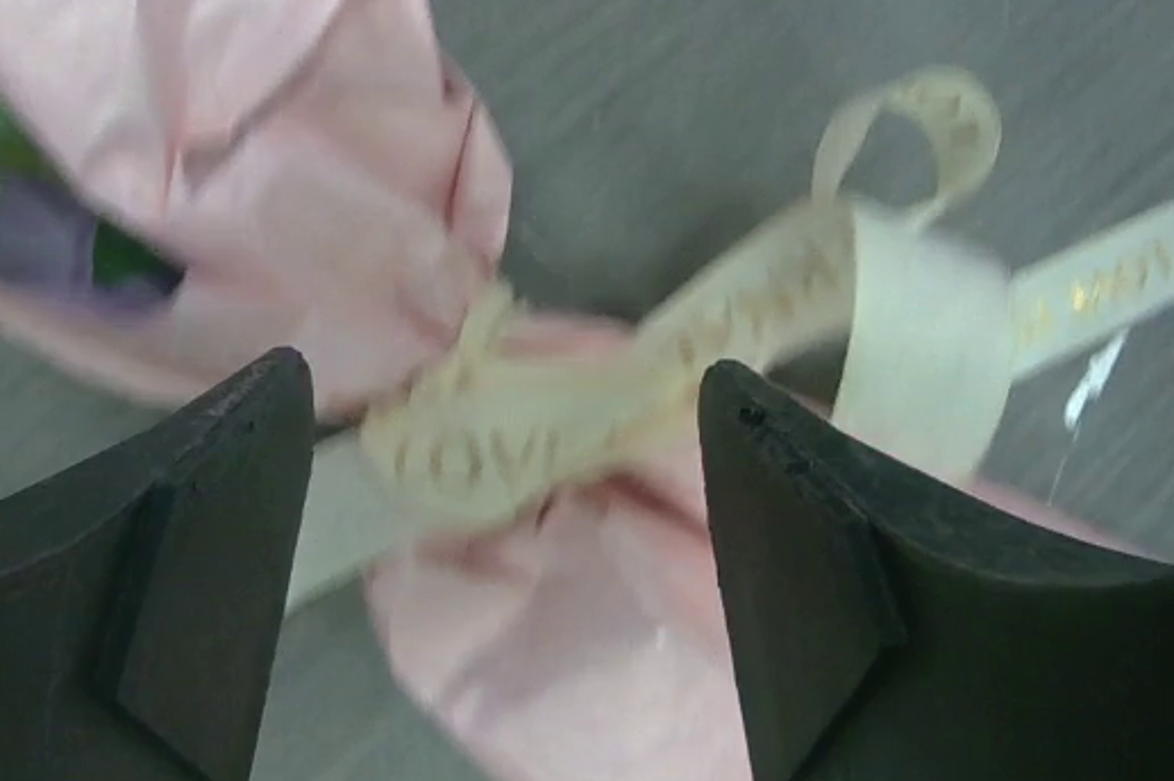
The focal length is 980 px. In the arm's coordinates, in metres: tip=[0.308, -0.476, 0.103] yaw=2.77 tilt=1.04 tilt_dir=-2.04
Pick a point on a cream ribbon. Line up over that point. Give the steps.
Cream ribbon: pixel (507, 427)
Spot straight below the gripper: (475, 382)
Error right in the picture ~ 0.005 m
Error up in the picture ~ -0.008 m
Picture right, in the arm's axes = (cos(yaw), sin(yaw)) = (cos(2.77), sin(2.77)) = (-0.932, 0.363)
Picture up, in the arm's axes = (-sin(yaw), cos(yaw)) = (-0.363, -0.932)
Move = error right * picture right + error up * picture up = 0.005 * (-0.932, 0.363) + (-0.008) * (-0.363, -0.932) = (-0.002, 0.009) m
New position = tip + move = (0.308, -0.476) + (-0.002, 0.009) = (0.306, -0.467) m
Distance to move = sqrt((-0.002)**2 + 0.009**2) = 0.009 m
Lined up to begin with (within 0.02 m)? 0.009 < 0.02, so yes
